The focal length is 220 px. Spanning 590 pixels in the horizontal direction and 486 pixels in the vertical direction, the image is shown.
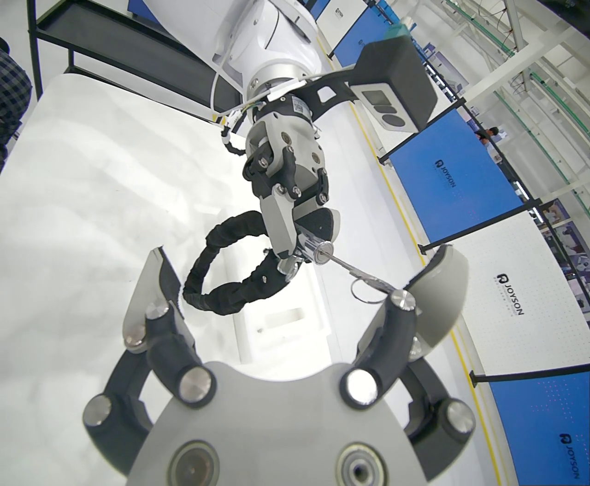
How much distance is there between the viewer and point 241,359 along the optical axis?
367 mm

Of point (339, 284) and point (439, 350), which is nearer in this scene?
point (339, 284)

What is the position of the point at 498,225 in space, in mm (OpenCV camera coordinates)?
(2354, -63, 2323)

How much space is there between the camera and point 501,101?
3.494 meters

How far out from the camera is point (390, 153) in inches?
127.57

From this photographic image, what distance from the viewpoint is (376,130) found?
136.45 inches

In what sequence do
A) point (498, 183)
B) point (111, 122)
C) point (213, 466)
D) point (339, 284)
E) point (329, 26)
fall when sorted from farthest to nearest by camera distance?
point (329, 26)
point (498, 183)
point (339, 284)
point (111, 122)
point (213, 466)

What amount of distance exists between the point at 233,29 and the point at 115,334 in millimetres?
419

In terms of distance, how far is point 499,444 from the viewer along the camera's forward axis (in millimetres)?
1855

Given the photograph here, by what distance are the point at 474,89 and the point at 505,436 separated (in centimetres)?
437.3

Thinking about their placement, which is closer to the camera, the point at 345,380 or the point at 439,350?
the point at 345,380

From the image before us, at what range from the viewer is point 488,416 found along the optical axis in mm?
1975

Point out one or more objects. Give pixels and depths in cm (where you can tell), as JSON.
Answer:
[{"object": "key", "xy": [354, 273]}, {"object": "cylinder", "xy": [315, 251], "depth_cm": 16.1}]

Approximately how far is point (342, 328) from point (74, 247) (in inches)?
54.41

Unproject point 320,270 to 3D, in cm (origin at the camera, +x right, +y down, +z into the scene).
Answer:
(20.8, 26.4, 148.7)

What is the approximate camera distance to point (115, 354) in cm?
29.2

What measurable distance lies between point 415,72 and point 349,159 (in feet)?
8.765

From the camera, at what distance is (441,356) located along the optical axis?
192.5 cm
